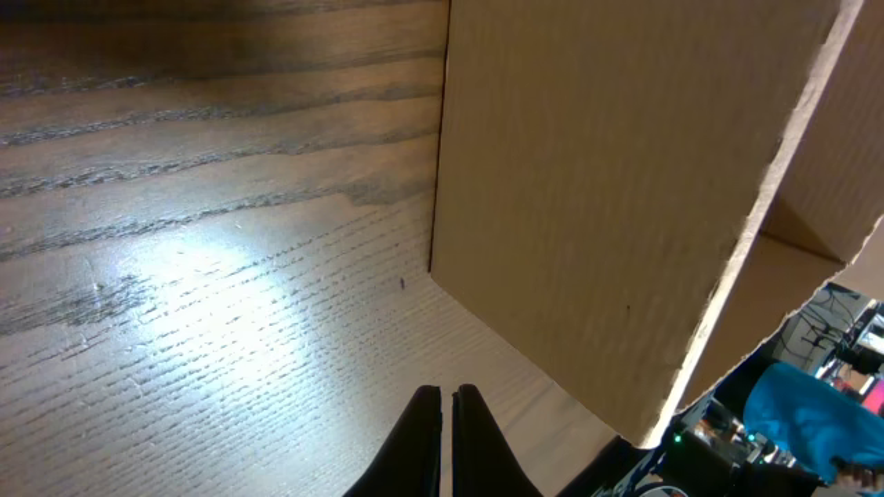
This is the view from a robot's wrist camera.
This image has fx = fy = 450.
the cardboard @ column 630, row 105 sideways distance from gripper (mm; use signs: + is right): 43
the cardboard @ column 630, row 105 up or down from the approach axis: up
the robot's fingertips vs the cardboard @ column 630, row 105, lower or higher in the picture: lower
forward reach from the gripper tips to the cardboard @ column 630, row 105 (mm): 34
